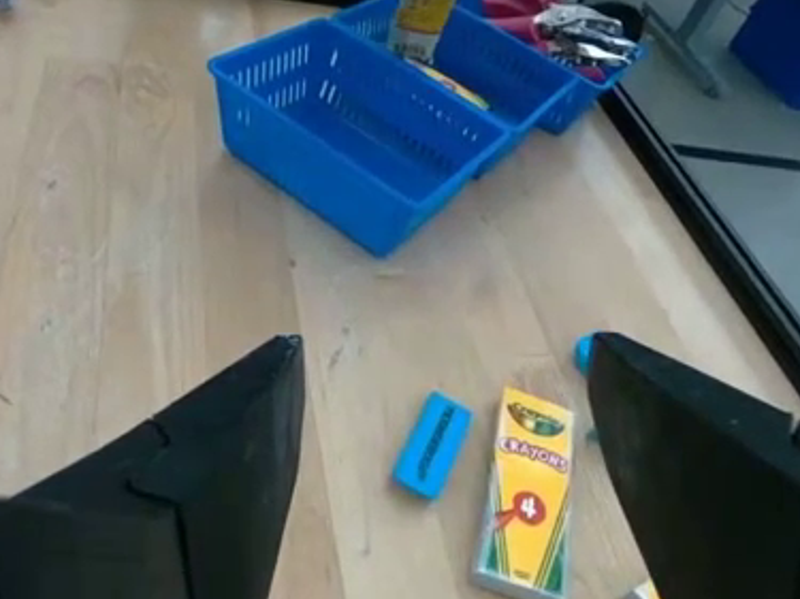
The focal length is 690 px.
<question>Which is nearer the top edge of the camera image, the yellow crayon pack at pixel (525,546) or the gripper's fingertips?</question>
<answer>The gripper's fingertips</answer>
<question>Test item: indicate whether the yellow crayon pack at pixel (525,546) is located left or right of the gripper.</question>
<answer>Right</answer>
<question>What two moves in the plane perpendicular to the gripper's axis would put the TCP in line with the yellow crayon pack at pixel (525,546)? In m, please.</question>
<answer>0.050m right; 0.162m down</answer>
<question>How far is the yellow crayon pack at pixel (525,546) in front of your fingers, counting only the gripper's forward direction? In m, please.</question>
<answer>0.125m</answer>
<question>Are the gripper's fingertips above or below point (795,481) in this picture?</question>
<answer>Above</answer>
